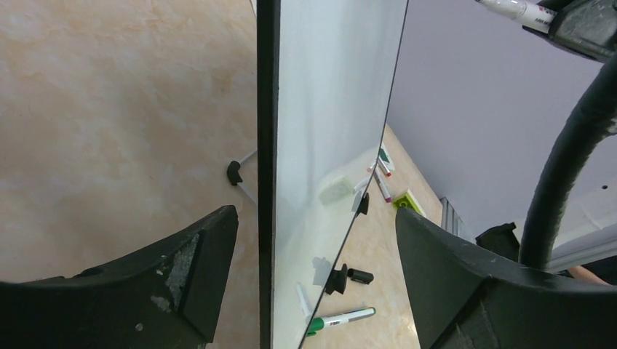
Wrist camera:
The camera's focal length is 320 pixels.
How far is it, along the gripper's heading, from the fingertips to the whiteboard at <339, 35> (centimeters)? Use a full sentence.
The approach-axis offset between the TCP and the whiteboard at <339, 35> is 6.8 centimeters.
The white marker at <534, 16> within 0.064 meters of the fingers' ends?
no
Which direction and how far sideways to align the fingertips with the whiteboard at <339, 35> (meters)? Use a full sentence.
Measured sideways from the fingers, the position of the whiteboard at <339, 35> is 0.012 meters to the right.
